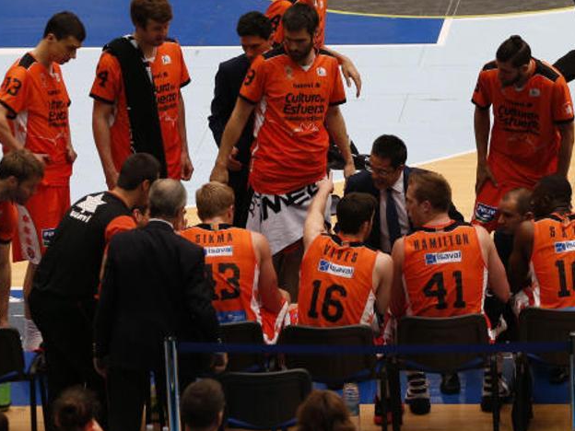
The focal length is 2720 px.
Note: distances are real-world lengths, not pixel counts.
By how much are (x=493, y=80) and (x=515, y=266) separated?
2.71m

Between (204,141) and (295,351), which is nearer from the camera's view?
(295,351)

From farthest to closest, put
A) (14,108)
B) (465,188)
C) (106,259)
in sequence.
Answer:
(465,188)
(14,108)
(106,259)

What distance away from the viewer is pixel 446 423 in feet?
51.6

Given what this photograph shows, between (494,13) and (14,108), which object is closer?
(14,108)

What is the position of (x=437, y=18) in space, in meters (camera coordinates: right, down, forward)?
(1.93, -2.54, 35.04)

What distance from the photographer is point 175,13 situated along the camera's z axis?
3593cm

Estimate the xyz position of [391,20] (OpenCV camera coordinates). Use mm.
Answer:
(1344, -2526, 35222)

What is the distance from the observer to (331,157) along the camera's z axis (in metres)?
21.4

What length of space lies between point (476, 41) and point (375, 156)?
16409mm

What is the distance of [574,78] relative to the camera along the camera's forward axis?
27.2m

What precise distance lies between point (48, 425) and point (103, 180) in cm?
1101

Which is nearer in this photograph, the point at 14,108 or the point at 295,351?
the point at 295,351

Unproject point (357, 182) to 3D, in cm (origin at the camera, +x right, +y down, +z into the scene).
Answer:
(44, -20, 1694)

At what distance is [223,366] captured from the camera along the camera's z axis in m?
13.7

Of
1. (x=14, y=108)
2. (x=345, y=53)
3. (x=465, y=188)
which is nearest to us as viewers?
(x=14, y=108)

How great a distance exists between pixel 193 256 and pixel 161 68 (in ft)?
18.7

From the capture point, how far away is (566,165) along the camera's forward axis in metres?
18.4

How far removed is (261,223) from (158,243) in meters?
5.19

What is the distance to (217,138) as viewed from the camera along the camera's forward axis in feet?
65.8

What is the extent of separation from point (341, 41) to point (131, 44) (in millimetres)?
14780

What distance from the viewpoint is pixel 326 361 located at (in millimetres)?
14338

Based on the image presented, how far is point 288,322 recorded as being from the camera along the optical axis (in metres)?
15.8
